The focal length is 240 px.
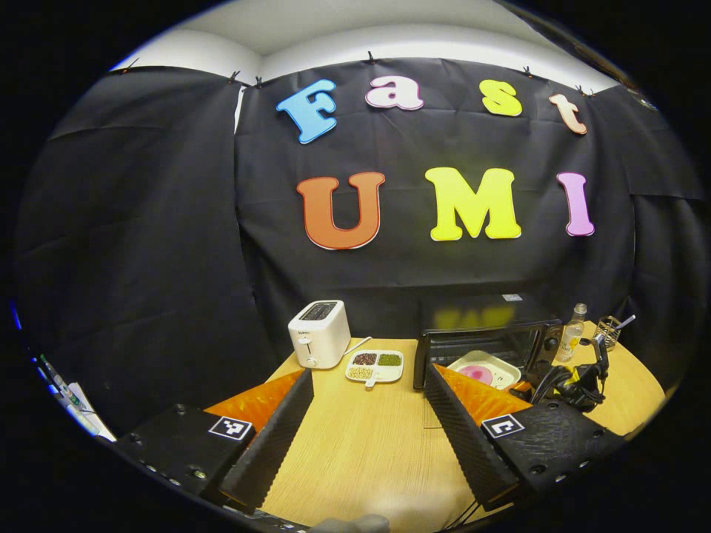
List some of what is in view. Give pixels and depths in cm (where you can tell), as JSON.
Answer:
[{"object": "black electric oven", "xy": [484, 337]}, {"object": "plate", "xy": [484, 369], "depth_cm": 43.0}, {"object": "white toaster", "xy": [318, 333], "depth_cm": 54.8}]

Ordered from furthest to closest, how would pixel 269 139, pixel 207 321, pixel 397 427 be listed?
1. pixel 269 139
2. pixel 207 321
3. pixel 397 427

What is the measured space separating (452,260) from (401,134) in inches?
21.04

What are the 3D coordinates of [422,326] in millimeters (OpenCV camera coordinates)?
(133, 137, 445)

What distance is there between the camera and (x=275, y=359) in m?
0.871

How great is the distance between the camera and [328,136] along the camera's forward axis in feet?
2.443

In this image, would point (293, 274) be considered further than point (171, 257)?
Yes

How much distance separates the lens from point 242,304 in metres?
0.766

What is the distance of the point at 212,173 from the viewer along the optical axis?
654 mm

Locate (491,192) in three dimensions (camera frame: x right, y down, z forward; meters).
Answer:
(0.463, -0.297, 0.681)

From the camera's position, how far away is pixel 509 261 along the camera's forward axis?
693mm

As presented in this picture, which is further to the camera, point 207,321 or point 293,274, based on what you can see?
point 293,274

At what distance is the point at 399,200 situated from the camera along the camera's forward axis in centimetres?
75.1

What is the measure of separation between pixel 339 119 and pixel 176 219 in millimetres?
686

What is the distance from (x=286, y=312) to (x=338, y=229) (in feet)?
1.315

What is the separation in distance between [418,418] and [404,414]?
0.103 ft

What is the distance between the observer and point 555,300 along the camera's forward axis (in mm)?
660

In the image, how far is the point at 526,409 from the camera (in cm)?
6.2
